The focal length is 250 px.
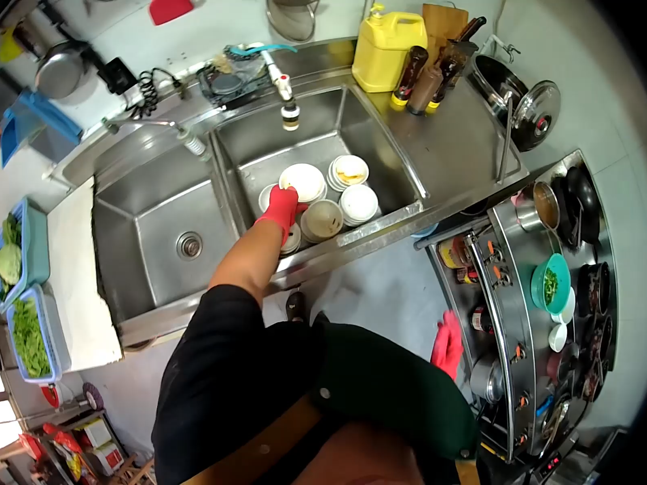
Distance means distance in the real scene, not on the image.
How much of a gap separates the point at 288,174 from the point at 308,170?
0.184 feet

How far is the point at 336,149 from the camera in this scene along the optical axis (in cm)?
94.7

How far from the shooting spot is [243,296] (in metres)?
0.296

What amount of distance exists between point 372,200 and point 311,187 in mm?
221

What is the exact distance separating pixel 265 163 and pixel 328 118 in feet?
1.053

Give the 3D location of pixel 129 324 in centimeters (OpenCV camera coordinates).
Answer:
(-53.1, 23.2, 50.6)

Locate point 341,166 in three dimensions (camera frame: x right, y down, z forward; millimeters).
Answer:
(65, -257, 813)

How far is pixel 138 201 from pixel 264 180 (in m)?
0.579

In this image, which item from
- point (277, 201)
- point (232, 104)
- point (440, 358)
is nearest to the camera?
point (440, 358)

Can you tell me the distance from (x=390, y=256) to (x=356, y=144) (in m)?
0.753

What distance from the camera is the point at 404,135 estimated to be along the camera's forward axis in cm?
71.4

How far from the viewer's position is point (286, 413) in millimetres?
178

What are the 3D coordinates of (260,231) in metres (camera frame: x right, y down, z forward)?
(-0.111, -0.019, 0.427)

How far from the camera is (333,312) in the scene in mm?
1338

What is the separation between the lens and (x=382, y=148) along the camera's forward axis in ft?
2.368

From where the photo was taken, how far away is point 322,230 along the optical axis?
30.00 inches

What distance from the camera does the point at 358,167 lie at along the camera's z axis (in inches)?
31.99

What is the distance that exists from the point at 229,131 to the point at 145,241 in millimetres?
562

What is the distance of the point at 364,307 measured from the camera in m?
1.380

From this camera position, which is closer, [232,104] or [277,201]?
[277,201]

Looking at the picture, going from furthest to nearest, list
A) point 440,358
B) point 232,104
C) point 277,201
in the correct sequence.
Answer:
point 232,104
point 277,201
point 440,358
